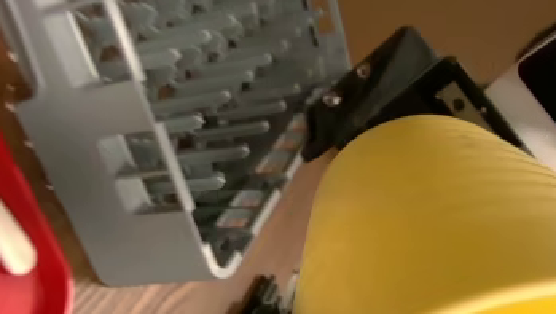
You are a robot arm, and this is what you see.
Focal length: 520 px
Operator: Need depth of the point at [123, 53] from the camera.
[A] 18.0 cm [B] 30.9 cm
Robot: [B]
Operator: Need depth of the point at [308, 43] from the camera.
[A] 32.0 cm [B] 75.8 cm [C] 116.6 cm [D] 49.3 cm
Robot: [B]
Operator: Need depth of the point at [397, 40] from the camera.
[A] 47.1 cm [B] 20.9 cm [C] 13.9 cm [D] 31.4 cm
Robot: [B]
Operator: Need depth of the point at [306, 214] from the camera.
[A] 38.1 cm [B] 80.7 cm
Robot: [B]
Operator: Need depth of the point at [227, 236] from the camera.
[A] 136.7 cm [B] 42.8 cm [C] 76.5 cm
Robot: [B]
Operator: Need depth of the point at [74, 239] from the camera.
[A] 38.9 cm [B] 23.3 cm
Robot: [A]
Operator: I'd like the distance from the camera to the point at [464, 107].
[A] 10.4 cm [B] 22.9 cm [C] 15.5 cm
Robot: [B]
